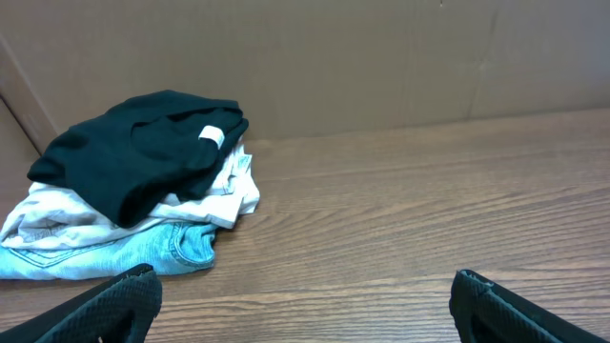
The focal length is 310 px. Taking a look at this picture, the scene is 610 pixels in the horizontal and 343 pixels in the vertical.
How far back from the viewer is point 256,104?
58.0 centimetres

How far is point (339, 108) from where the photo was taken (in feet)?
1.95

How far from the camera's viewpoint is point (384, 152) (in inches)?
21.04

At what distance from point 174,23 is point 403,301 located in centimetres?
51.2

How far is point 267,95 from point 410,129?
0.942 ft

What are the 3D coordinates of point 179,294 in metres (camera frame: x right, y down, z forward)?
(-0.126, 0.123, 0.307)

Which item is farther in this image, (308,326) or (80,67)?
(80,67)

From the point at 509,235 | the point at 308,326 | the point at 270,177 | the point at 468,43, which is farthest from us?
the point at 468,43

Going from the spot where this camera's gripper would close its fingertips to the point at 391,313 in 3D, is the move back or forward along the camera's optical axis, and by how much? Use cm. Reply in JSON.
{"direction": "forward", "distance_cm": 17.6}

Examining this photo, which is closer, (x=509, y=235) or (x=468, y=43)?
(x=509, y=235)

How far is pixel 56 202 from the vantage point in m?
0.33

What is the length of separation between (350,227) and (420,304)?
0.12 m

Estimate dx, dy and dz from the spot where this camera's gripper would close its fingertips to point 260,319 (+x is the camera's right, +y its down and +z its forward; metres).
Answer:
(-0.040, 0.098, 0.181)

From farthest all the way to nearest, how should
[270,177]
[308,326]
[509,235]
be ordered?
1. [270,177]
2. [509,235]
3. [308,326]

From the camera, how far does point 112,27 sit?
49.1cm

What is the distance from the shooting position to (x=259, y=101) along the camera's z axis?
1.896 ft

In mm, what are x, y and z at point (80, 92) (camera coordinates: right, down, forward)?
(-404, -142, 549)

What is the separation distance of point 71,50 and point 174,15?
18.7 centimetres

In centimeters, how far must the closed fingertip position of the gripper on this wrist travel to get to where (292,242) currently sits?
27.0

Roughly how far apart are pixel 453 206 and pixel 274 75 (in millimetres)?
361

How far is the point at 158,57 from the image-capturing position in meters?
0.52

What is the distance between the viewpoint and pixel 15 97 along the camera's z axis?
1.804 feet

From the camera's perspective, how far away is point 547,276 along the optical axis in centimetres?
29.0

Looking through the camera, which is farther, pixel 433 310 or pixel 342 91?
pixel 342 91

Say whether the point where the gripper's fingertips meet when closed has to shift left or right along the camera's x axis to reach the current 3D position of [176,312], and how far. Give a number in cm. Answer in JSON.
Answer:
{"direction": "left", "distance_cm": 12.1}

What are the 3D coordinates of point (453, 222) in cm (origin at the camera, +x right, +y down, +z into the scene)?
(17.5, 6.0, 36.6)

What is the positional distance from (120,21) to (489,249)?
60.6cm
